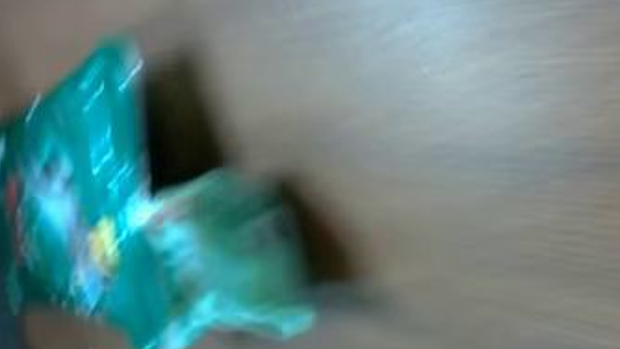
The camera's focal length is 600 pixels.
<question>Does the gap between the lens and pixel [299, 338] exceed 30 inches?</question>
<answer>No.</answer>
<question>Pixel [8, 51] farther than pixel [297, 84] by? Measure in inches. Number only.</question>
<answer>7.8</answer>
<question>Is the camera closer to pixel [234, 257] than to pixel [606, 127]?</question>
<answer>No.</answer>
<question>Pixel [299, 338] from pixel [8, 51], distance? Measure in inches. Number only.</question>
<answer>11.8</answer>
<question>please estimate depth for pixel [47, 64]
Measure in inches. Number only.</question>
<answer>15.7</answer>
